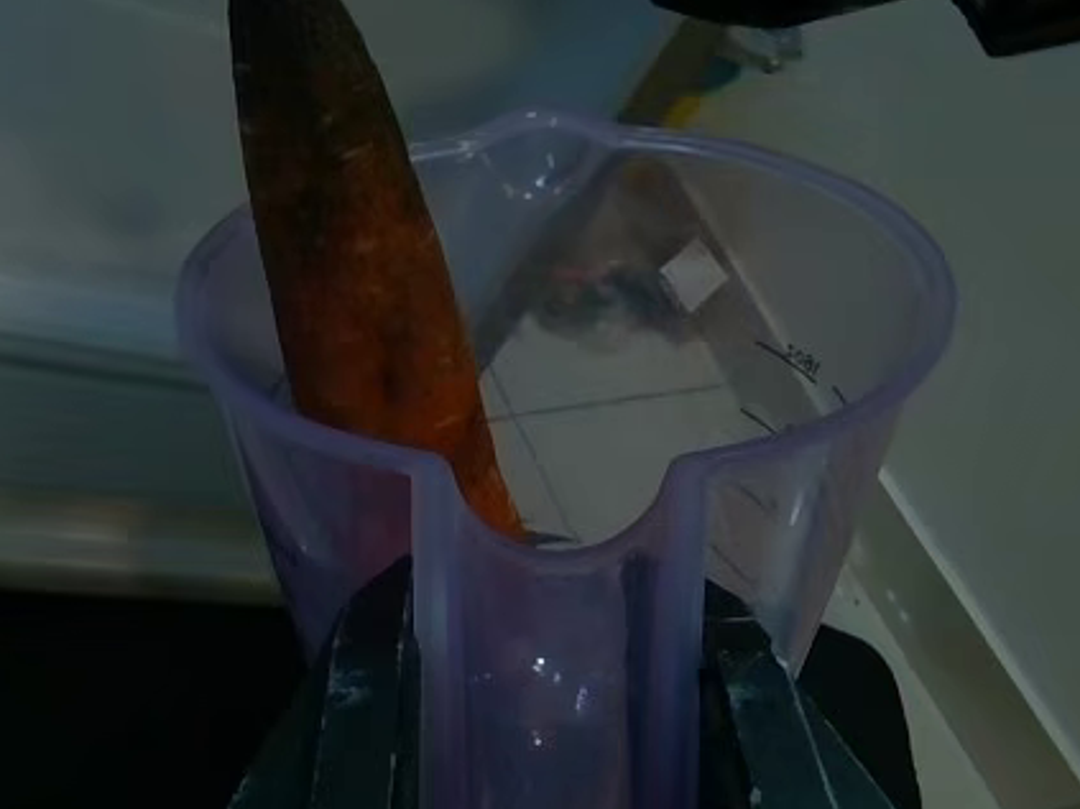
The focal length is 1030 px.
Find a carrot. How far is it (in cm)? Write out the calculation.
Position in the image: (353, 207)
Opposite edges: (262, 251), (425, 201)
Size in the image = √((425 - 262)² + (251 - 201)²) = 170 px
Physical size ≈ 2.3 cm
Depth = focal length × physical size / size in the image = 1030 × 2.3 / 170 = 13.9 cm
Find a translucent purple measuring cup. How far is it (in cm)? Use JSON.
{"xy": [570, 618], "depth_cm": 9.3}
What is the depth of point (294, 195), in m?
0.13
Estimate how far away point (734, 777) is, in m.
0.07
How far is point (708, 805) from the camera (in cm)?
7.7
